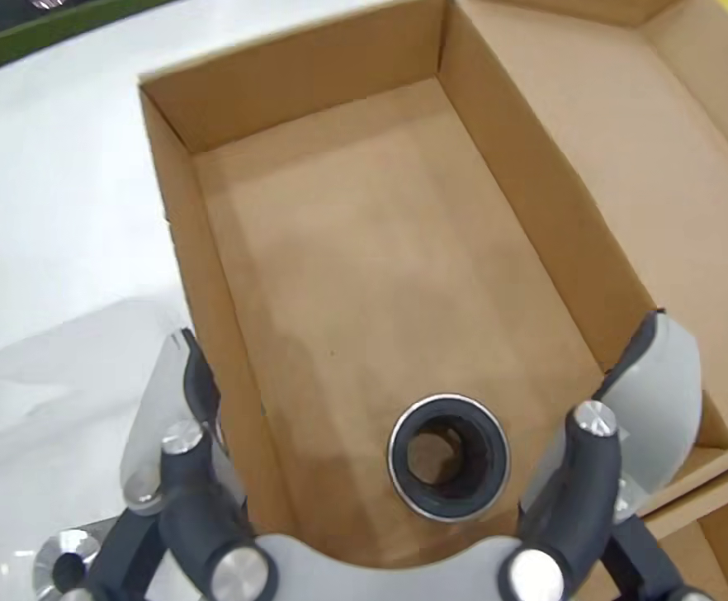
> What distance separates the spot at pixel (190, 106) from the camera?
About 27.0 centimeters
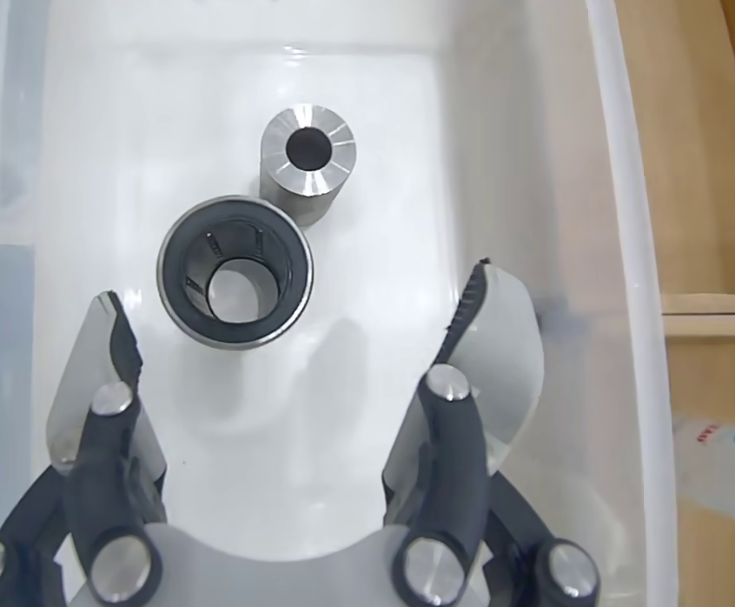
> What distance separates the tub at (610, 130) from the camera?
About 13.7 centimeters
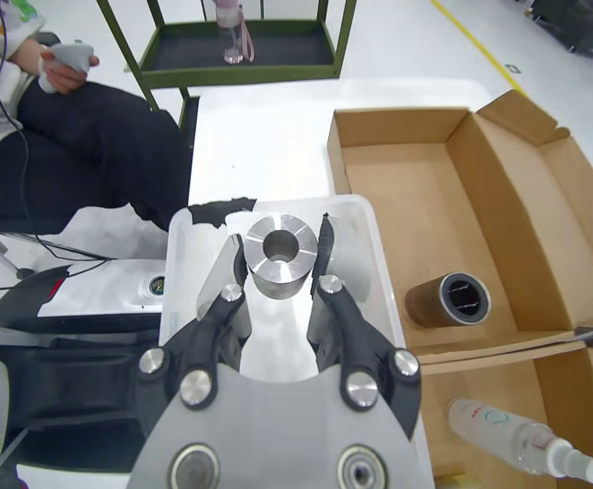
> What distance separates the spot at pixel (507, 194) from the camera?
About 26.2 centimeters
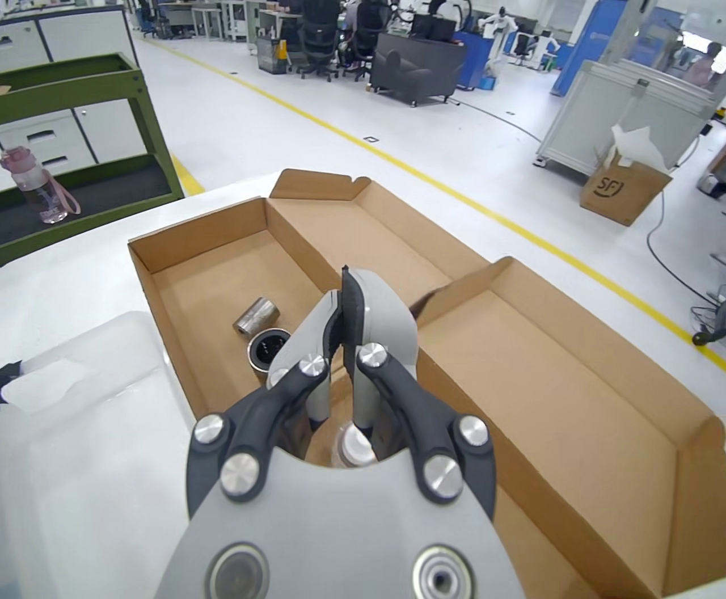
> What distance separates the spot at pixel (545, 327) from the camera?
About 38.0 centimeters
